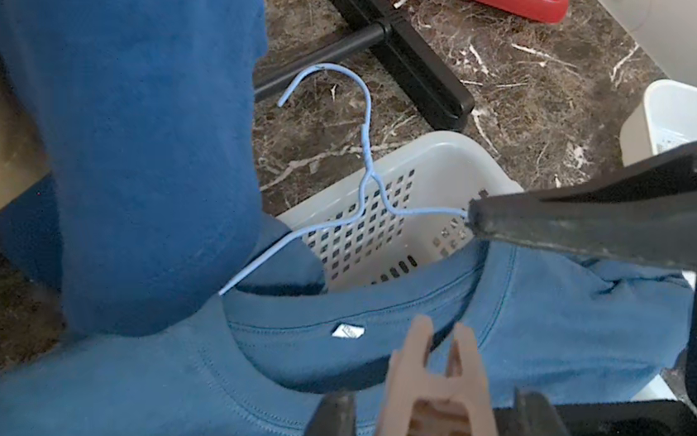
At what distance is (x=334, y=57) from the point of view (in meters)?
0.51

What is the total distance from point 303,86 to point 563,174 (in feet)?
0.89

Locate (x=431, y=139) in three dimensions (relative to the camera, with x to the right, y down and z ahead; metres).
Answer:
(0.061, -0.054, 0.397)

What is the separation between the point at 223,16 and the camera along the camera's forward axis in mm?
116

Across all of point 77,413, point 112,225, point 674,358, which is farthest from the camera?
point 674,358

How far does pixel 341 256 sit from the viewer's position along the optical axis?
16.57 inches

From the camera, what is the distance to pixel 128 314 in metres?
0.15

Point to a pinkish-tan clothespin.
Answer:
[418, 369]

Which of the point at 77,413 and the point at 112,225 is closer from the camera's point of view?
the point at 112,225

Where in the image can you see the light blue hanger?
(368, 160)

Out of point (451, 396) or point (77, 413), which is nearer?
point (451, 396)

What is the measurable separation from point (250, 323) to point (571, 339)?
0.625 feet

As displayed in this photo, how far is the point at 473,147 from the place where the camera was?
401 mm

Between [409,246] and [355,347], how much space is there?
5.26 inches

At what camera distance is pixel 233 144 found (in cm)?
13.7

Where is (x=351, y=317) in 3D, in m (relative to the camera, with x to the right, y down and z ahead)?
(0.004, 0.053, 0.354)

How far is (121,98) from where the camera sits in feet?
0.32

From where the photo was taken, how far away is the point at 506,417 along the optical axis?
0.11 metres

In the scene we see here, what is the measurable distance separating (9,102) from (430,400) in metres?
0.14
